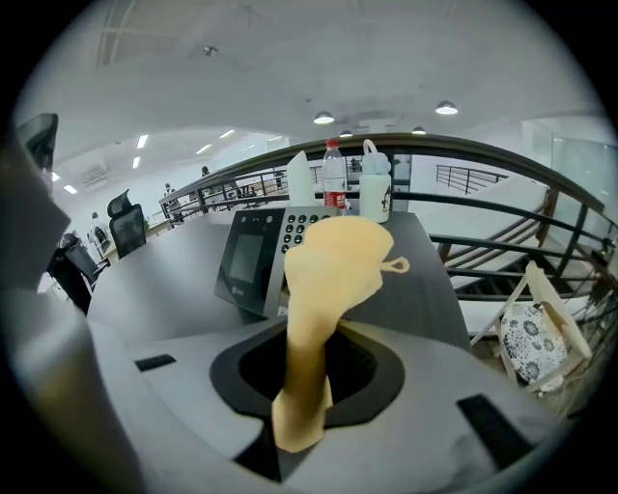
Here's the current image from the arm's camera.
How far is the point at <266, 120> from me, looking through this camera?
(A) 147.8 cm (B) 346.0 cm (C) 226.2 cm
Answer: (B) 346.0 cm
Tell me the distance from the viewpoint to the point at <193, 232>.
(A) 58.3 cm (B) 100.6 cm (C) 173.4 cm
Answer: (A) 58.3 cm
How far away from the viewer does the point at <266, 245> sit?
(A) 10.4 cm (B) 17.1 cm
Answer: (B) 17.1 cm
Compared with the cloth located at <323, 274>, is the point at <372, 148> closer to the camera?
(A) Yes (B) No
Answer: (B) No
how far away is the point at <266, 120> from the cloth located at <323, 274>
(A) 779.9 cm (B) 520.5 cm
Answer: (B) 520.5 cm
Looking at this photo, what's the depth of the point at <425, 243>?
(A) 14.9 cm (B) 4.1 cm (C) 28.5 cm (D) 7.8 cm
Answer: (C) 28.5 cm
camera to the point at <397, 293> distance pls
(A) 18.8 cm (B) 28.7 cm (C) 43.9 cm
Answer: (A) 18.8 cm
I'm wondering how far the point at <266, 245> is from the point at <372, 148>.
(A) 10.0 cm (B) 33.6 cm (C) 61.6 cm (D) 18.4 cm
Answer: (B) 33.6 cm
